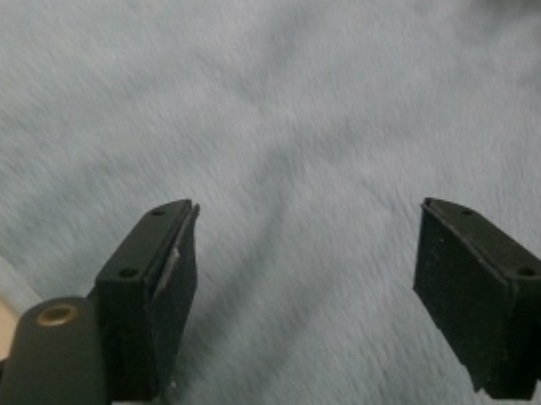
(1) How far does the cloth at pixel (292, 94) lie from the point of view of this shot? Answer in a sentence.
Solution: In camera coordinates, the cloth at pixel (292, 94) has a depth of 17.9 centimeters.
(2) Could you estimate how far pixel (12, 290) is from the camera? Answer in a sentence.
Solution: Relative to the camera, pixel (12, 290) sits at a depth of 11.4 centimeters.
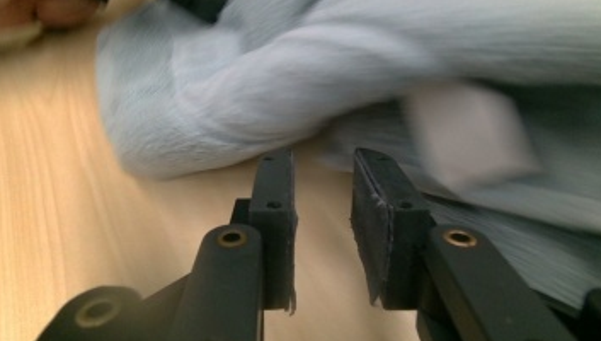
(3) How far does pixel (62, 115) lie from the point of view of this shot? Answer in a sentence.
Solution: In camera coordinates, pixel (62, 115) has a depth of 22.6 centimeters.
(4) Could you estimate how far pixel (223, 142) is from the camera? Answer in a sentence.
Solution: Relative to the camera, pixel (223, 142) sits at a depth of 16.8 centimeters.
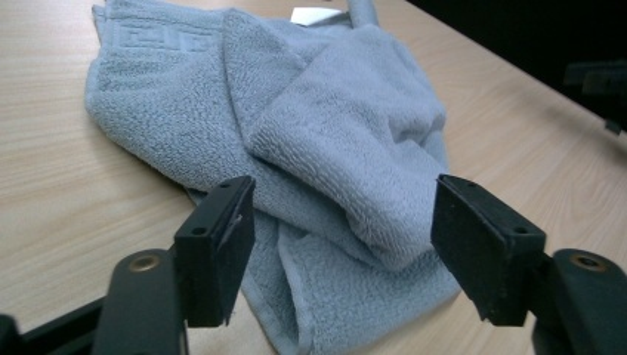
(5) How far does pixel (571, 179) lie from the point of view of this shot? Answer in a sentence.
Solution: In camera coordinates, pixel (571, 179) has a depth of 33.2 centimeters.
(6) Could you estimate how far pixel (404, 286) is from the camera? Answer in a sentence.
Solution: Relative to the camera, pixel (404, 286) sits at a depth of 16.7 centimeters.
